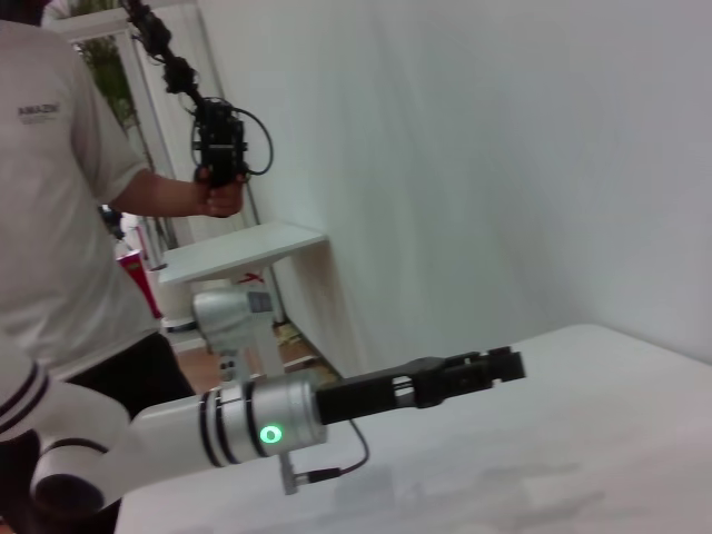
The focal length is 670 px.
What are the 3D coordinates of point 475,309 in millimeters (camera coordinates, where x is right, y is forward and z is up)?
(198, 1188, -73)

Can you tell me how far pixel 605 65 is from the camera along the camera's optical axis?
2.370 ft

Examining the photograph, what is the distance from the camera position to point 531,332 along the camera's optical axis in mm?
1022

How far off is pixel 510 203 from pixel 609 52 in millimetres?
302

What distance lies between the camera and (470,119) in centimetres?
102.8

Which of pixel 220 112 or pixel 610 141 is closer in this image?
pixel 610 141

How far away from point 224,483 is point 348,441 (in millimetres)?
129

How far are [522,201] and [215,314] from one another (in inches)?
23.62

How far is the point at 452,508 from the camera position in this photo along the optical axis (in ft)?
1.781

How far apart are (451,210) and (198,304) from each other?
2.552 feet

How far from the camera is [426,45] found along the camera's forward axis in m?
1.103

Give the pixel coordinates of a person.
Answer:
[55, 223]

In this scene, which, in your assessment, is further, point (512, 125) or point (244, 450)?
point (512, 125)

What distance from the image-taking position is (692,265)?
68.3 centimetres

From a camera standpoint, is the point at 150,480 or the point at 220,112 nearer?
the point at 150,480

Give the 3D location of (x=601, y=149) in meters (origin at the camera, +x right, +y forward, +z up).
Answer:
(0.268, 0.764, 0.134)

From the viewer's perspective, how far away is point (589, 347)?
80.4cm

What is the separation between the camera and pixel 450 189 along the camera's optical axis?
1158 millimetres
